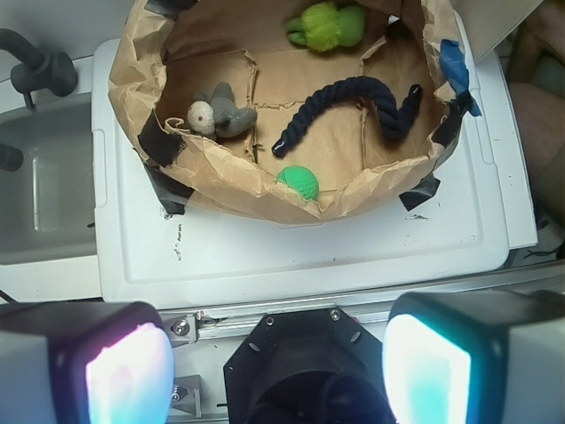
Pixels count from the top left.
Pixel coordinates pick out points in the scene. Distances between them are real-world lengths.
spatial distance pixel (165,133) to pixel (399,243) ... 23cm.
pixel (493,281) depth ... 28cm.
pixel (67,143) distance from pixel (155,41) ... 18cm.
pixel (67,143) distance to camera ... 30cm.
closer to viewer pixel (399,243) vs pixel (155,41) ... Pixel (155,41).
